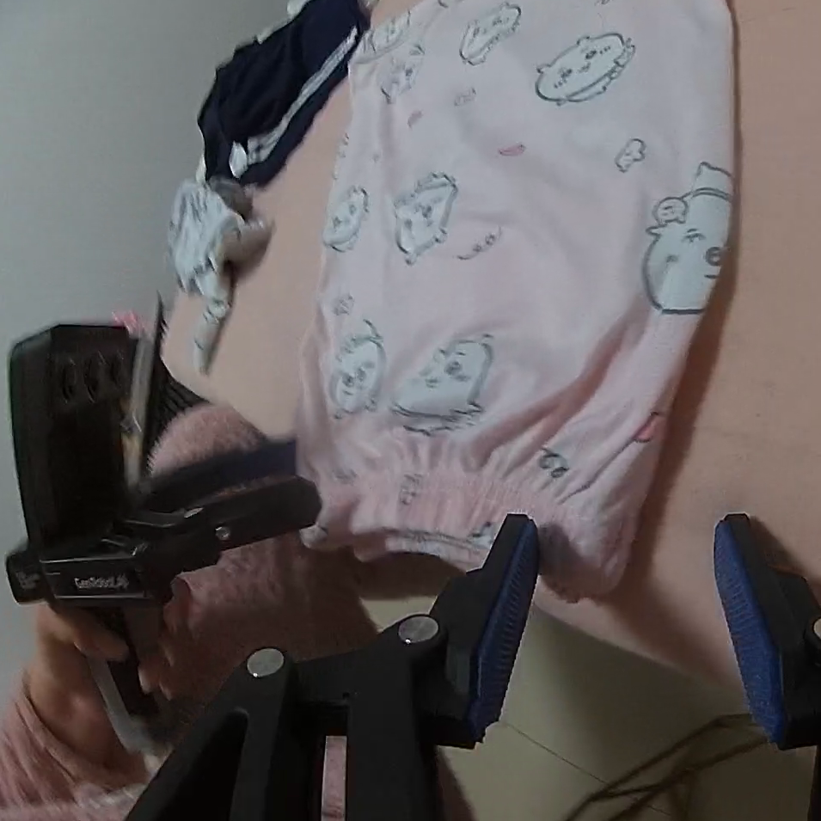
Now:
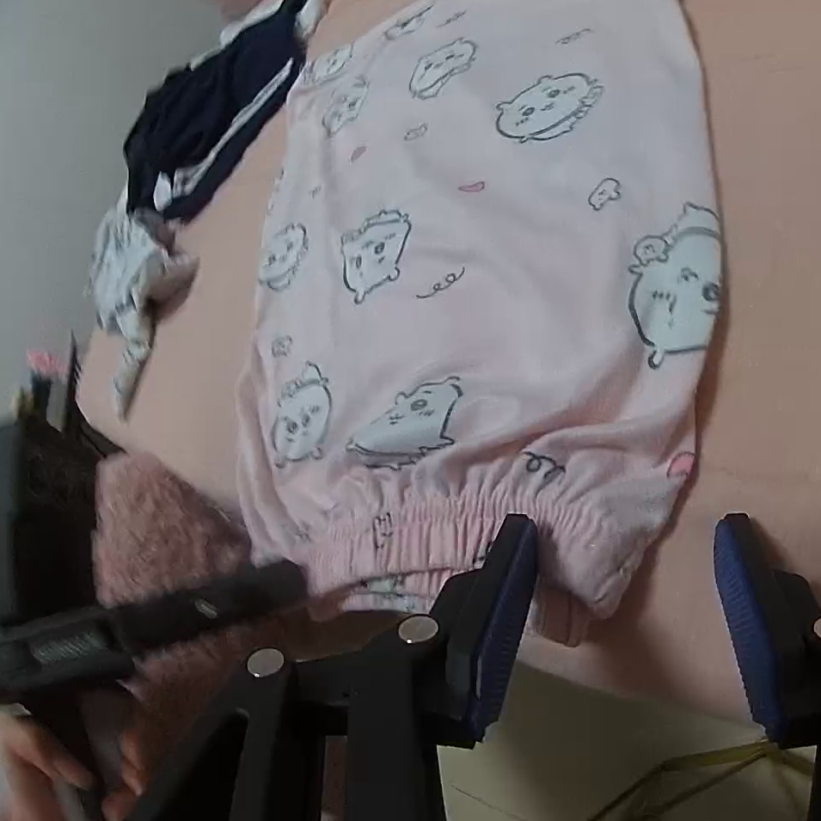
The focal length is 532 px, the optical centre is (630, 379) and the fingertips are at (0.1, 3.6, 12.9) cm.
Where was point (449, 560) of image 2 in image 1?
[456, 529]
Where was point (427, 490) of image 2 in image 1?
[452, 461]
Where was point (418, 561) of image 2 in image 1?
[432, 525]
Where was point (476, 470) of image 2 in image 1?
[494, 451]
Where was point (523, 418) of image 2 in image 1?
[540, 388]
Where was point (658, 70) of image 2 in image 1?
[689, 28]
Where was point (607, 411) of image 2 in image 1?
[615, 376]
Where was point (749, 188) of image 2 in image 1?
[769, 145]
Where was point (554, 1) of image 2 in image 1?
out of view
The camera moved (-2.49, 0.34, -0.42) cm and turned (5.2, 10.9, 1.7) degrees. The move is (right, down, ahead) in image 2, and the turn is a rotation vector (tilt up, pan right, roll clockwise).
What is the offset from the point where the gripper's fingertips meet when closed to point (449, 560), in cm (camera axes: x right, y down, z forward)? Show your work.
Match in image 1: (456, 529)
Lens distortion: noticeable, but triangulation still works here
Without the rotation = (456, 529) rotated by (-5.2, -10.9, -1.7) degrees = (333, 606)
Disparity in x = 333 - 449 = -116 px
Pixels from centre = 333 - 630 = -297 px
Depth = (focal length · move right - pixels from centre · move ahead) / disparity = (532 · (-2.49) - (-297) · (-0.42)) / (-116) = (-1324.68 - 124.74) / (-116) = -1449.42 / (-116) = 12.5 cm
Right of the camera ≈ -4.6 cm
Down from the camera ≈ 4.6 cm
Offset = (right, down, depth) - fingertips = (-4.6, 4.6, 12.5) - (0.1, 3.6, 12.9) = (-4.7, 1.0, -0.4) cm
If I closed now, would that point be between the fingertips? maybe
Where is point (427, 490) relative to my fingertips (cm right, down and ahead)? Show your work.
Match in image 1: (452, 461)
Lens distortion: small
Without the rotation = (452, 461) rotated by (-5.2, -10.9, -1.7) degrees = (329, 529)
Disparity in x = 329 - 427 = -98 px
Pixels from centre = 329 - 630 = -301 px
Depth = (focal length · move right - pixels from centre · move ahead) / disparity = (532 · (-2.49) - (-301) · (-0.42)) / (-98) = (-1324.68 - 126.42) / (-98) = -1451.1 / (-98) = 14.8 cm
Right of the camera ≈ -6.0 cm
Down from the camera ≈ 3.3 cm
Offset = (right, down, depth) - fingertips = (-6.0, 3.3, 14.8) - (0.1, 3.6, 12.9) = (-6.1, -0.3, 1.9) cm
If I closed now, would that point be between the fingertips? no
